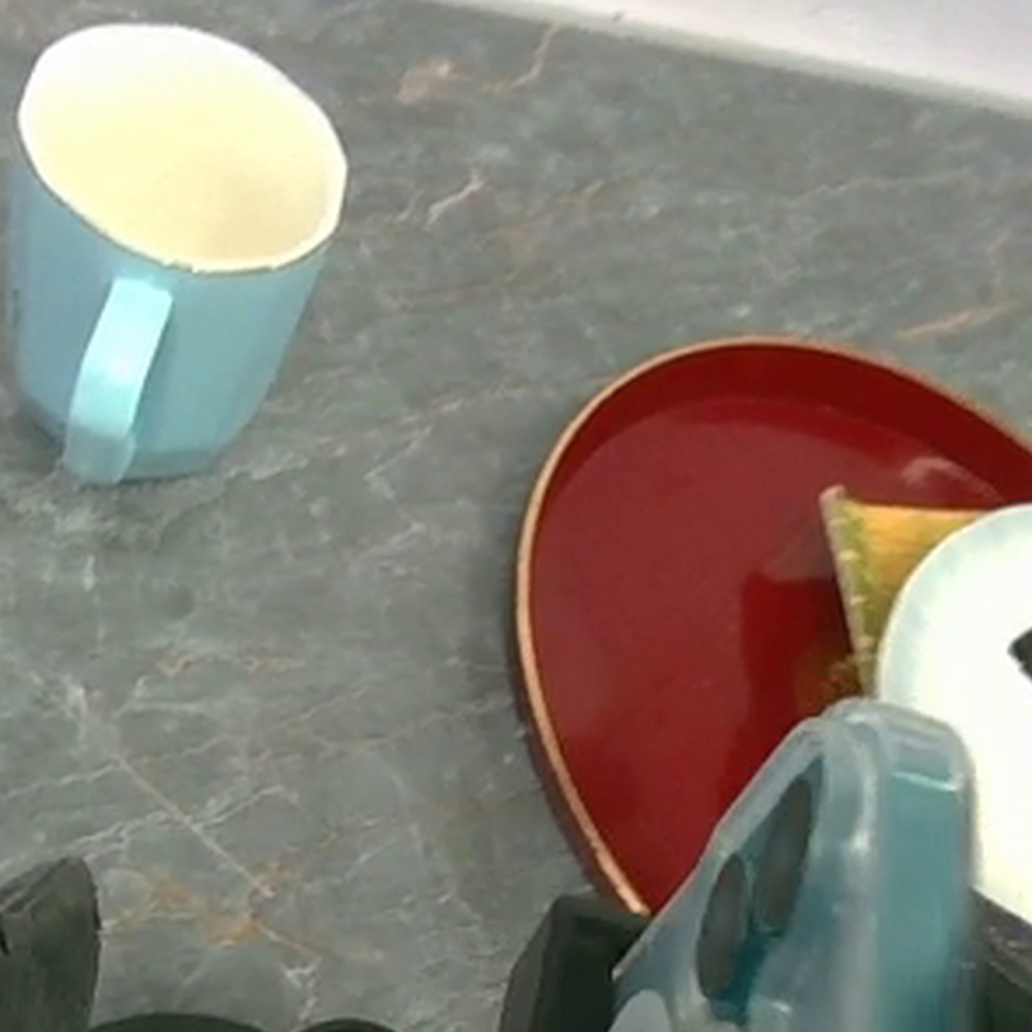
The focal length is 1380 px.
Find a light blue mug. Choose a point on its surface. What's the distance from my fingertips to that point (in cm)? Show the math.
Where the fingertips would meet: at (477, 893), depth ≈ 14.9 cm
Light blue mug: at (180, 176), depth ≈ 37.8 cm
Ahead = object depth − fingertip depth = 37.8 − 14.9 = 22.9 cm
Right of the fingertips ≈ -8.5 cm
Down from the fingertips ≈ -16.9 cm
Distance = √(ahead² + right² + down²) = √(22.9² + (-8.5)² + (-16.9)²) = 29.7 cm
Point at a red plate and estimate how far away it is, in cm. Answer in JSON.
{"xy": [676, 613], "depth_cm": 48.4}
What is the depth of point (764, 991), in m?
0.135
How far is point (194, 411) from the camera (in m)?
0.386
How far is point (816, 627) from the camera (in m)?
0.504
